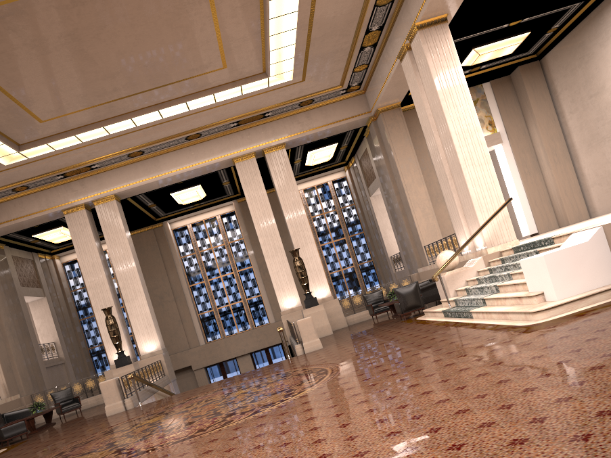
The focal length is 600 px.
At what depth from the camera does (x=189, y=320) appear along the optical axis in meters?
25.7

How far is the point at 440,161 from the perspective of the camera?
14.8m

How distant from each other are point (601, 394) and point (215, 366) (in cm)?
2294

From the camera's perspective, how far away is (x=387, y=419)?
5.07 m

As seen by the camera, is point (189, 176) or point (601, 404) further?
point (189, 176)

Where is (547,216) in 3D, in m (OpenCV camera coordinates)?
(8.02, -0.40, 20.15)

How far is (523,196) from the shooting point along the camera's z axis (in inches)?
797

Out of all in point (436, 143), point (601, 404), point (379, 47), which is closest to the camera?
point (601, 404)

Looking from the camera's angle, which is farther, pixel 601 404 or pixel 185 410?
pixel 185 410

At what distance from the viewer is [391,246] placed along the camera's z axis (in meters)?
24.6

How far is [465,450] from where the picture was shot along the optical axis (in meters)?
3.65

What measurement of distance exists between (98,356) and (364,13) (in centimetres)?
1868

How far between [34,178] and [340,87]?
32.4 ft

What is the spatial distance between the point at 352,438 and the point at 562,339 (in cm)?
279

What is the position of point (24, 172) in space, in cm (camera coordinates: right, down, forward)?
(-832, -167, 1771)

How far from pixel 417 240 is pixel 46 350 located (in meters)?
14.5

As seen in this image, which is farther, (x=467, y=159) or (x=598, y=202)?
(x=598, y=202)

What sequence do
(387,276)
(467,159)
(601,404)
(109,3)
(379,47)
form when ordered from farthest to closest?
(387,276), (379,47), (467,159), (109,3), (601,404)

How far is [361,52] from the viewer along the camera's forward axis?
16989mm

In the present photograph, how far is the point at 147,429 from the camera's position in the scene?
30.0ft

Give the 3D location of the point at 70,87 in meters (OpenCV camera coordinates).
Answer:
(-5.37, -3.20, 13.89)

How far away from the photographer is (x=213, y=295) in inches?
1043

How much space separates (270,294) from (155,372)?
924 cm
